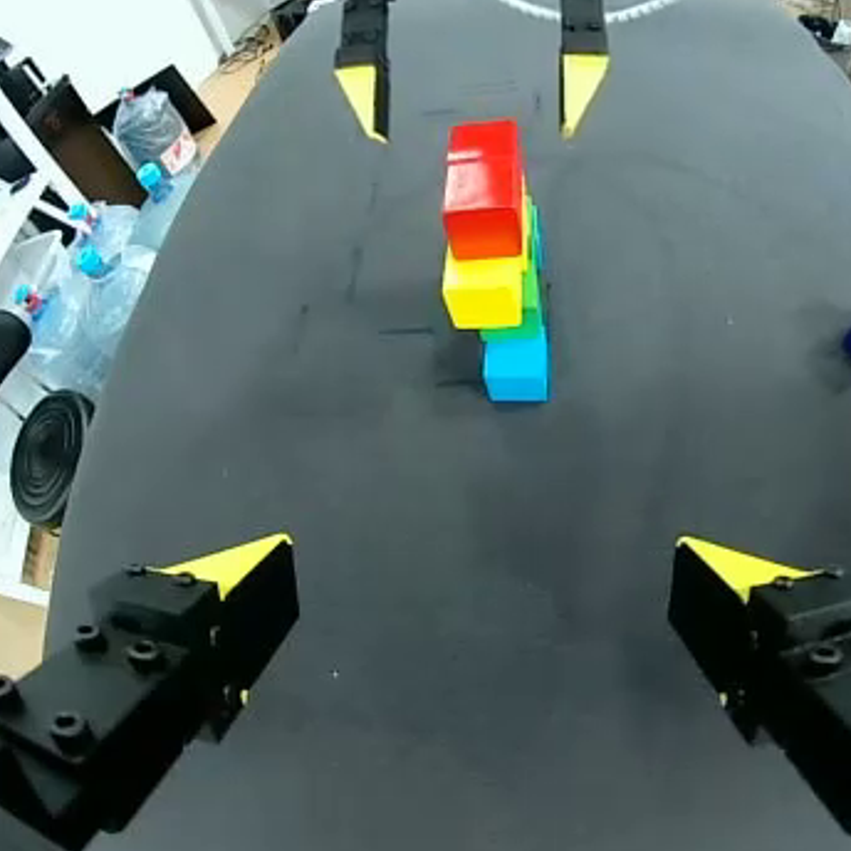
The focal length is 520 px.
> How far into the scene is the red cube seen at (483, 209), counting from the camera? A rough figure will do.
I'd estimate 199 mm.
> How far into the scene is the blue cube seen at (515, 362), counting from the camera? A rough figure will do.
I'd estimate 262 mm.
> Jaw opening for the red cube seen at (483, 209)? A rough figure will do.
Something like 31 mm.
